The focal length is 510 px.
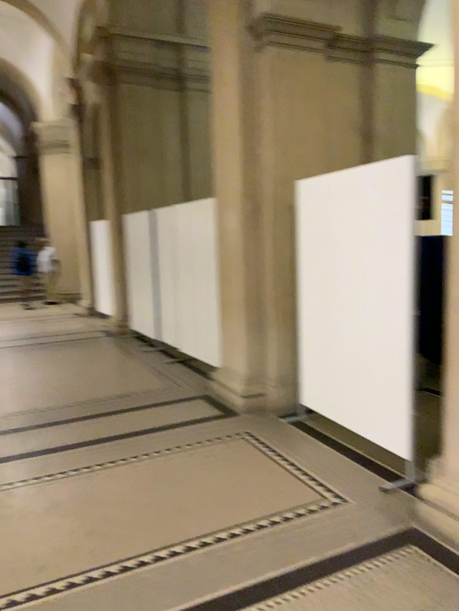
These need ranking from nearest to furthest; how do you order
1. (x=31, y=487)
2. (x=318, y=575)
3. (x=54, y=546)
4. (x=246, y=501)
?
(x=318, y=575) < (x=54, y=546) < (x=246, y=501) < (x=31, y=487)

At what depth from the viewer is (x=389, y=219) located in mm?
3000

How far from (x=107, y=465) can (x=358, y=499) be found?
5.37ft

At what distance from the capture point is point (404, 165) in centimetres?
290

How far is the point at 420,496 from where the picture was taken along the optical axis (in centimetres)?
261

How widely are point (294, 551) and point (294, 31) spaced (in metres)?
3.81

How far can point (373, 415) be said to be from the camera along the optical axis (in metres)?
3.30

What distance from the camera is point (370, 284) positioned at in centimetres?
320

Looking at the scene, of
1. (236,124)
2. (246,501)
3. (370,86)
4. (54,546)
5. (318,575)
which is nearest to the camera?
(318,575)

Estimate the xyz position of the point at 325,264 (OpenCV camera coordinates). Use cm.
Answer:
(68, -28, 364)

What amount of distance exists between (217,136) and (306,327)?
1831 mm

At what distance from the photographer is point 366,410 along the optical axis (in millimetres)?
3363

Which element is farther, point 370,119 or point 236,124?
point 370,119

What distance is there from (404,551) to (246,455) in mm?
1297

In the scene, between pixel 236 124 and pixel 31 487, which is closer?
pixel 31 487

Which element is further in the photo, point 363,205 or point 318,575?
point 363,205

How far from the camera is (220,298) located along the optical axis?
4.57m

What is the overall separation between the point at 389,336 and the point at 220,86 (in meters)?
2.60

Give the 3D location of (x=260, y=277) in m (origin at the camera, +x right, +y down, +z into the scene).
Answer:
(0.26, -0.23, 4.35)

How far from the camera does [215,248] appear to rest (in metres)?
4.59

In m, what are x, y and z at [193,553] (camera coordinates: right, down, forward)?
(-0.18, 1.20, 2.43)

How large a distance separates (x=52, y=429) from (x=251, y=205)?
8.03ft

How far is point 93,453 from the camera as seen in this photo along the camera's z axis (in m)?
3.59
